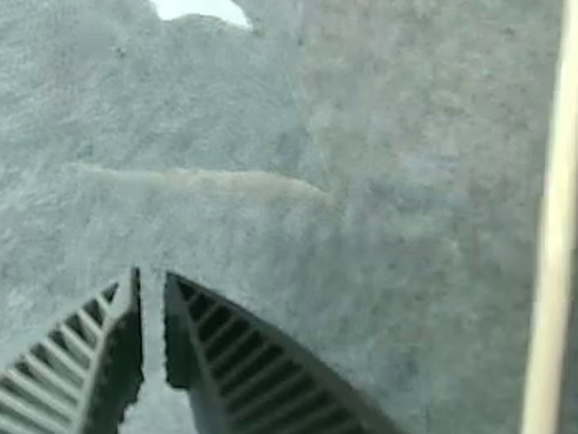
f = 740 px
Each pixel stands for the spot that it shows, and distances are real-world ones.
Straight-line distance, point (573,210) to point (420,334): 4.1 centimetres.
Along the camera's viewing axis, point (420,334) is 16.4 centimetres out.
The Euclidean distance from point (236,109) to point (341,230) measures 3.9 centimetres.
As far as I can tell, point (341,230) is 17.1 centimetres from the camera.
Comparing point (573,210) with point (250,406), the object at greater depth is point (573,210).
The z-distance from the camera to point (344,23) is 18.0 centimetres.
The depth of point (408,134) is 17.3 centimetres.
